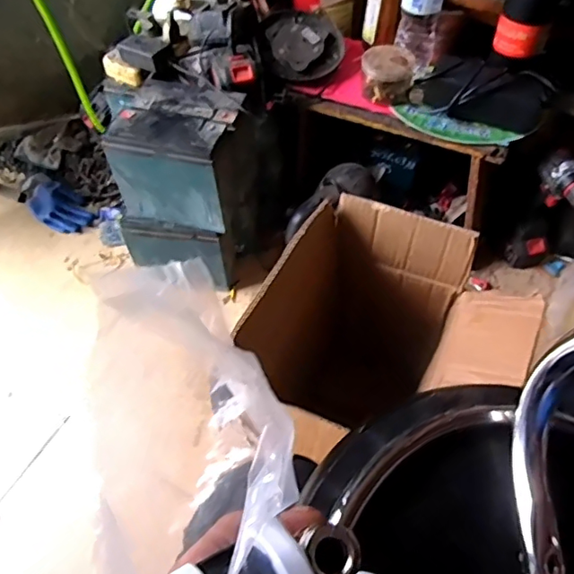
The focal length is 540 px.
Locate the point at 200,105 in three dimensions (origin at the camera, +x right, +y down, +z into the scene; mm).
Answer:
(-135, -283, 835)

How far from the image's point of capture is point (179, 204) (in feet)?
2.893

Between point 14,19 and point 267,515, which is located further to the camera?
point 14,19

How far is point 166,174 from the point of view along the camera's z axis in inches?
32.40

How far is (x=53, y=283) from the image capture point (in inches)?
42.09

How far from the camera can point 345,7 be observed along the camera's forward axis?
3.337ft

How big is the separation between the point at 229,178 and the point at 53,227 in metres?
0.513

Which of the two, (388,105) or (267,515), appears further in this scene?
(388,105)

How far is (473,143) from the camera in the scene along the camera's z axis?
33.27 inches

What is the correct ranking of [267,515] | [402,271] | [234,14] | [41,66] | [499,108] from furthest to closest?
[41,66] > [234,14] > [499,108] > [402,271] > [267,515]

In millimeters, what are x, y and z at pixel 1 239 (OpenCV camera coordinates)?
(-610, -101, 1144)

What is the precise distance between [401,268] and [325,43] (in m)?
0.520

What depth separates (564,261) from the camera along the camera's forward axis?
105.6 cm

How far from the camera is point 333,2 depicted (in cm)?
98.3

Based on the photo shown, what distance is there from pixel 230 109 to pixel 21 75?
2.047ft

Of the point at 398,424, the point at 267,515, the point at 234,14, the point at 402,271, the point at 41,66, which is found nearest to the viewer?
the point at 267,515

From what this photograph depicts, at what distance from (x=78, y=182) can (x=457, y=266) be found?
35.95 inches

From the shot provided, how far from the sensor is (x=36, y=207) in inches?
45.99

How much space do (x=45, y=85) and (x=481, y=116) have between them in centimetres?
91.4

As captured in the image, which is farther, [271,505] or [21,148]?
[21,148]

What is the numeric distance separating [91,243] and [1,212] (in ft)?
0.816

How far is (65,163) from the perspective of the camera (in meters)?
1.218

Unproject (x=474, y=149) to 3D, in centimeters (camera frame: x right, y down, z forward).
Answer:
(29.8, -21.8, 85.0)
